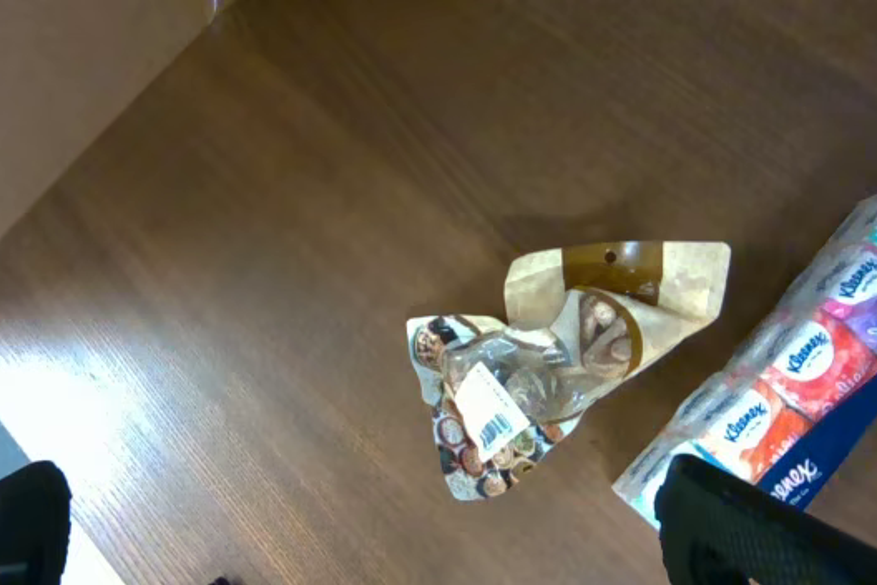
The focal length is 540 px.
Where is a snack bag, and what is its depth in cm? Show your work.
Location: (607, 299)
Endpoints: (433, 419), (728, 252)
Size in the image = sqrt((728 - 433)^2 + (419 - 252)^2) = 339 px
Actual size: about 20.5 cm
Depth = focal length * actual size / size in the image = 540 * 20.5 / 339 = 32.7 cm
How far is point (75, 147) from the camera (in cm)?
47.5
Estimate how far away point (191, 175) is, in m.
0.47
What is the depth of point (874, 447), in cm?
35.3
